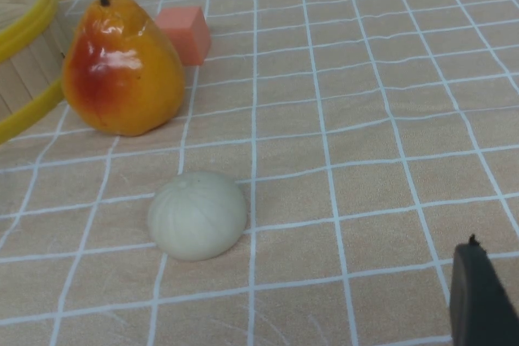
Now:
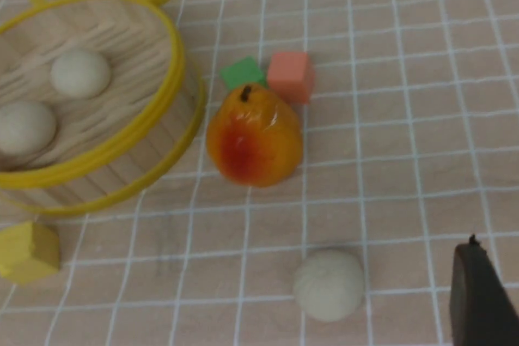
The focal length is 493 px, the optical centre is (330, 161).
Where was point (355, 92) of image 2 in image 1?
[255, 53]
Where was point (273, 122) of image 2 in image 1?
[140, 34]
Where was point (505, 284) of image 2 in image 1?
[423, 205]
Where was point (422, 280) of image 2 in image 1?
[323, 210]
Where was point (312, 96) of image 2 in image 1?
[207, 59]
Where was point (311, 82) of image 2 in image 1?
[207, 45]
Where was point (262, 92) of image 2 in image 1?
[128, 0]
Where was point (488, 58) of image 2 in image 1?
[396, 20]
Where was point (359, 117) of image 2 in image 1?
[257, 72]
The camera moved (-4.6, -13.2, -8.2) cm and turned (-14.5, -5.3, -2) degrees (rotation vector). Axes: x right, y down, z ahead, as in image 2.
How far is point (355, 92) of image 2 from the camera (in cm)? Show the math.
Same point in image 1: (255, 53)
Lens distortion: small
Corrected for the turn = (255, 53) rotated by (14.5, 5.3, 2) degrees = (303, -89)
Disparity in y = -89 − 92 = -181 px
Pixels from centre = -89 − 161 = -250 px
Depth = (focal length × move down − pixels from centre × move ahead) ÷ disparity = (493 × (-13.2) − (-250) × (-8.2)) ÷ (-181) = (-6507.6 − 2050) ÷ (-181) = -8557.6 ÷ (-181) = 47.3 cm
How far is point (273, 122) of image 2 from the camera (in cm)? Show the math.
Same point in image 1: (140, 34)
Lens distortion: small
Corrected for the turn = (140, 34) rotated by (14.5, 5.3, 2) degrees = (181, -111)
Disparity in y = -111 − 122 = -233 px
Pixels from centre = -111 − 161 = -272 px
Depth = (focal length × move down − pixels from centre × move ahead) ÷ disparity = (493 × (-13.2) − (-272) × (-8.2)) ÷ (-233) = (-6507.6 − 2230.4) ÷ (-233) = -8738 ÷ (-233) = 37.5 cm
